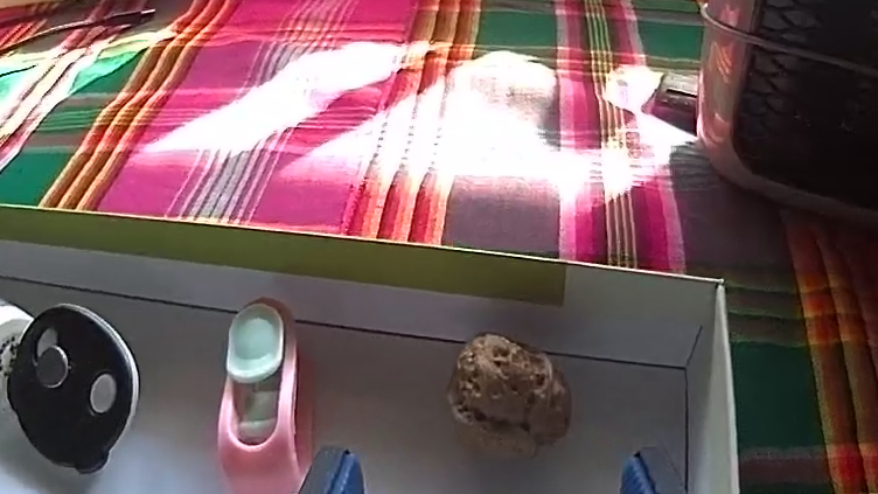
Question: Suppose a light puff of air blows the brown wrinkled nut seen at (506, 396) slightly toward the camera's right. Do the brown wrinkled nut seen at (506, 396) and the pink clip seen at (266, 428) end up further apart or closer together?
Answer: further apart

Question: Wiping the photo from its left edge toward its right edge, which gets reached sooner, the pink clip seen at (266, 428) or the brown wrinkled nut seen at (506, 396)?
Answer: the pink clip

